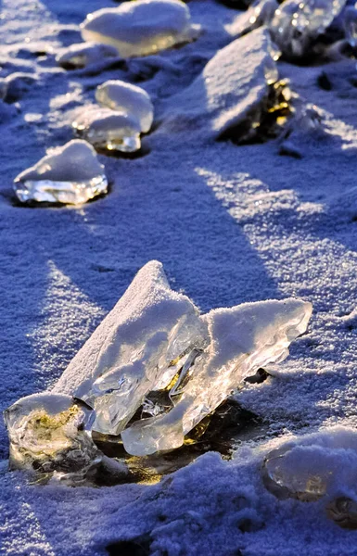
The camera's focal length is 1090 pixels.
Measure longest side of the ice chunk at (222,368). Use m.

0.30 meters.

